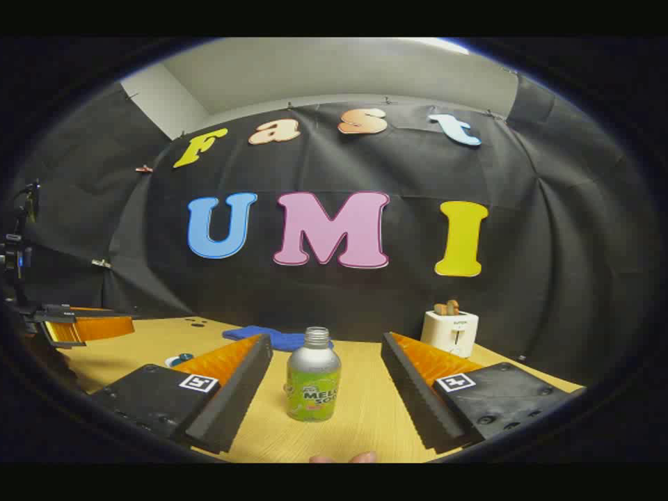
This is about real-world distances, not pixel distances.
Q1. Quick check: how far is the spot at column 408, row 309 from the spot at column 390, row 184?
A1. Approximately 20.8in.

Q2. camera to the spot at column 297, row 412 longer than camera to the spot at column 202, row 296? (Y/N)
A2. N

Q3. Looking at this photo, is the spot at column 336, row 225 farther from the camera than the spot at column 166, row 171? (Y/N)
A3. N

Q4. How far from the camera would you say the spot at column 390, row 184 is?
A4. Roughly 32.8in.

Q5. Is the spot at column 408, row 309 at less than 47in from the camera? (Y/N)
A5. Y

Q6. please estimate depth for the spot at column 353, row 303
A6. It's roughly 30.9in from the lens.

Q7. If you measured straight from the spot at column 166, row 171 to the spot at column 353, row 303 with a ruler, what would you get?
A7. Looks like 55.8in.

